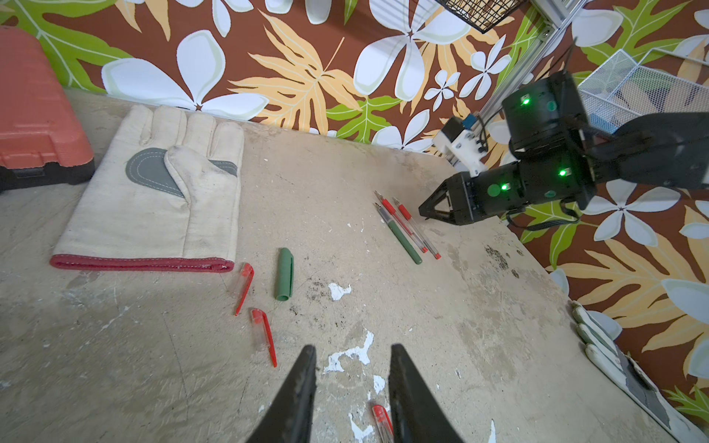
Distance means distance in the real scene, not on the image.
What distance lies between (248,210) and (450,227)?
38.8cm

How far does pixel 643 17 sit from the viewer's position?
1.631 feet

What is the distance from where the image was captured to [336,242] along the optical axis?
1.134ft

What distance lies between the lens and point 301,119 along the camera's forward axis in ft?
1.726

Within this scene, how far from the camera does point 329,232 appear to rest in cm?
35.3

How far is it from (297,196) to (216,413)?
250 millimetres

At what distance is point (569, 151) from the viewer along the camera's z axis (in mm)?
266

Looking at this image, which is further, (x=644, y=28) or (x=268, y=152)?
(x=644, y=28)

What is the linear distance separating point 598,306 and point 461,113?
0.550m

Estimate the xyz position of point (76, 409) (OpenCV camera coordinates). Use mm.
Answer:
(-174, 113, 157)

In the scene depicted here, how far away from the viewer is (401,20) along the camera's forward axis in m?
0.464

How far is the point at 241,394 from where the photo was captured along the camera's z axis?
19.6cm

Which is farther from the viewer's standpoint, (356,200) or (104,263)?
(356,200)

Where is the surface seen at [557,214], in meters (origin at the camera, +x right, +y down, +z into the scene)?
(0.511, -0.010, 0.620)

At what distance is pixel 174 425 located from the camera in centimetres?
17.0

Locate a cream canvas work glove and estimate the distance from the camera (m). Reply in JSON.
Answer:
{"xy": [153, 199], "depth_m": 0.257}

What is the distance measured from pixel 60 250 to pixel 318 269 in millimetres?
220

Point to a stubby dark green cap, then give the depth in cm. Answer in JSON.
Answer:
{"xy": [284, 274], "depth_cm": 26.7}

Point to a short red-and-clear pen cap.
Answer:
[380,416]

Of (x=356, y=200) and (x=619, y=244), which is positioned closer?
(x=356, y=200)
